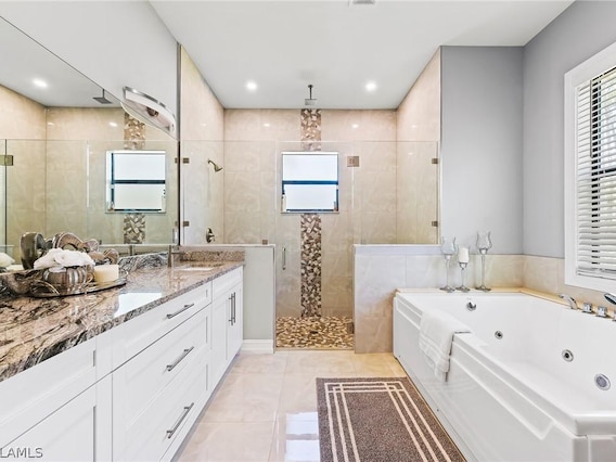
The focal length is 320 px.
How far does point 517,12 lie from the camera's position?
245 centimetres

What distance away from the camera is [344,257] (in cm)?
386

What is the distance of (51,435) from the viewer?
80 cm

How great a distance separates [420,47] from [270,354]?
3.17 meters

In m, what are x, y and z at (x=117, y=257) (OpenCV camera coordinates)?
(-1.16, 0.16, 1.96)

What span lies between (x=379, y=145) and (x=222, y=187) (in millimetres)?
1975

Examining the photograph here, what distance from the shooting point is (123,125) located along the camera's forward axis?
212 cm

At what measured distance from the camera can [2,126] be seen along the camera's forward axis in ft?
4.14

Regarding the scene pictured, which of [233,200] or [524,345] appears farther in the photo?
[233,200]

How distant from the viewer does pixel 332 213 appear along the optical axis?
3.94 metres

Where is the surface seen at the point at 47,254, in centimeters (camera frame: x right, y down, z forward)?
(-114, 10, 141)

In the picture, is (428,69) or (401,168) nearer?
(428,69)

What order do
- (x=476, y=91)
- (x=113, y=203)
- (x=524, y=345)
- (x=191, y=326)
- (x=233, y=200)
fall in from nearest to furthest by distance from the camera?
(x=191, y=326) → (x=113, y=203) → (x=524, y=345) → (x=476, y=91) → (x=233, y=200)

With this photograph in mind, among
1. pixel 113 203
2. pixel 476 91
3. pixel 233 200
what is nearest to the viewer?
pixel 113 203

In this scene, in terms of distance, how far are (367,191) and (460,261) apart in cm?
139

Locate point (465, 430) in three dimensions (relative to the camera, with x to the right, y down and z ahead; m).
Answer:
(0.79, 0.99, 1.57)

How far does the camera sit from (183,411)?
1609mm

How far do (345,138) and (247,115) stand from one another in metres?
1.38

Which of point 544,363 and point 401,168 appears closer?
point 544,363

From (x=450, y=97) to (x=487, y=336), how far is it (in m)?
2.13

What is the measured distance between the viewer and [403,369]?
2626 mm

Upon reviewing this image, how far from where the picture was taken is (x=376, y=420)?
1.92m

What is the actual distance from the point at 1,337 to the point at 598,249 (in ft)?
10.0
